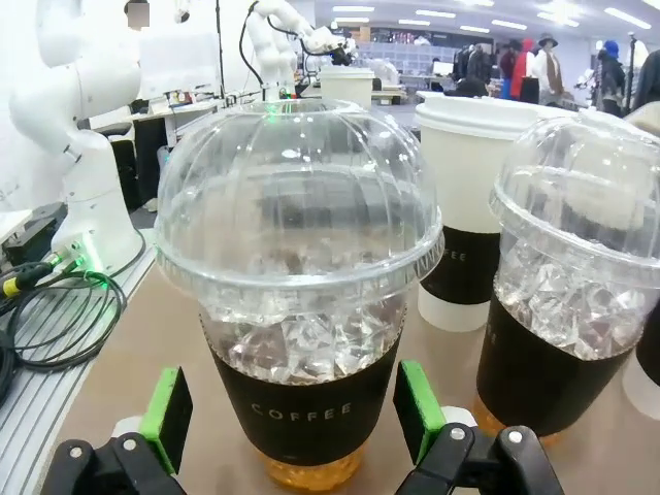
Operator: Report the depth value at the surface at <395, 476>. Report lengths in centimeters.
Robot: 17.0
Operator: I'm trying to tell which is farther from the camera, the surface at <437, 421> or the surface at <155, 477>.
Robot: surface at <437, 421>
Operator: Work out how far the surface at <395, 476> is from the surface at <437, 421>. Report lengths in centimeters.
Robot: 9.8
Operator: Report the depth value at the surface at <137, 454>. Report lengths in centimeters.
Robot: 7.8
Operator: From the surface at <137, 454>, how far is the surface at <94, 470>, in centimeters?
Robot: 1.4
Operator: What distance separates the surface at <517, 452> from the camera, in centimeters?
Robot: 7.8
